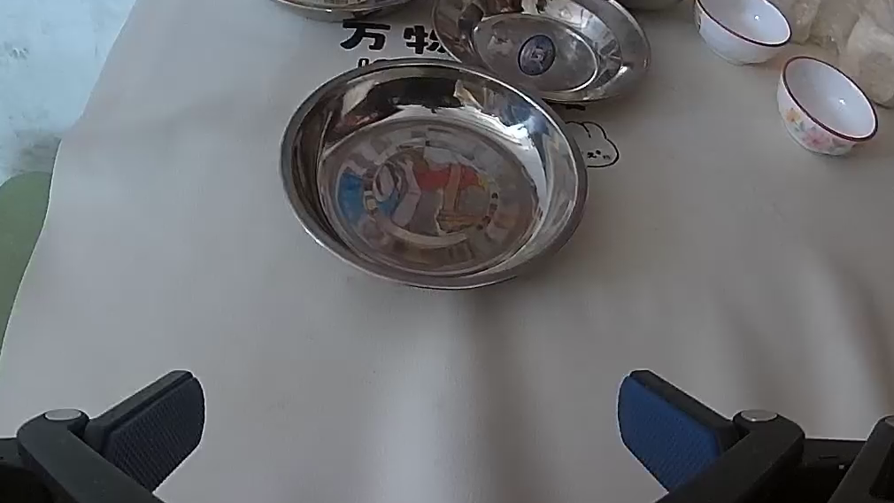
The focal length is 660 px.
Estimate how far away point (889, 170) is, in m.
0.43
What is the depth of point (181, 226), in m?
0.35
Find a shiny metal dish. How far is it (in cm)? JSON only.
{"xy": [538, 30], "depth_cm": 48.1}
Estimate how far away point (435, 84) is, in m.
0.40
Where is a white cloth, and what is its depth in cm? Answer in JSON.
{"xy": [755, 270], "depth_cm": 36.1}
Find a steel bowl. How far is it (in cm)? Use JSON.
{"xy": [430, 174], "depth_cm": 37.3}
